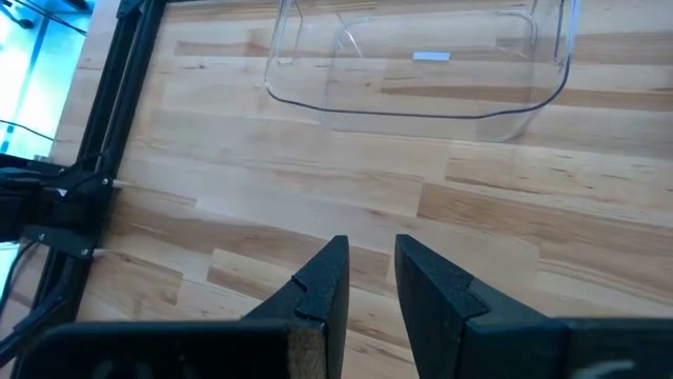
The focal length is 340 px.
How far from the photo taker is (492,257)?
1.082ft

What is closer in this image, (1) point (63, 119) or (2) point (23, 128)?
(1) point (63, 119)

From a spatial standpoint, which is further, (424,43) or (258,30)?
(258,30)

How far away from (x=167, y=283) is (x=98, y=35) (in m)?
0.48

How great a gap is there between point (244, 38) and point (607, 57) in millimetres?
438

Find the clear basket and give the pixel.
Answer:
(422, 64)

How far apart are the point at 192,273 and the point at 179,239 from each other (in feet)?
0.17

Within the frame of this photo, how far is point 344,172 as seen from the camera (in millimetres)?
399

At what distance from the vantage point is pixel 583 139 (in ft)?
1.05

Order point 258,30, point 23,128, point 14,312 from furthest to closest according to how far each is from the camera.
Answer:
point 23,128 > point 14,312 > point 258,30

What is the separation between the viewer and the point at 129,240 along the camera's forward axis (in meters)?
0.50

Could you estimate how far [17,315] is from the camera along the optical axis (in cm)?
55.1

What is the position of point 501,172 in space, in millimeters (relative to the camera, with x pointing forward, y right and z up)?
(340, 158, 18)

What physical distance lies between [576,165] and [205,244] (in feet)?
1.42

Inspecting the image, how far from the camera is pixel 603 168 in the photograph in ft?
1.02

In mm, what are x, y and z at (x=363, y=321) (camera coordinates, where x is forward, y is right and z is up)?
(362, 22, -139)

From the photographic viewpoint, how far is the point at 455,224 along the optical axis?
34.6 centimetres

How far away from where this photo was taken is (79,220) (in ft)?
1.62
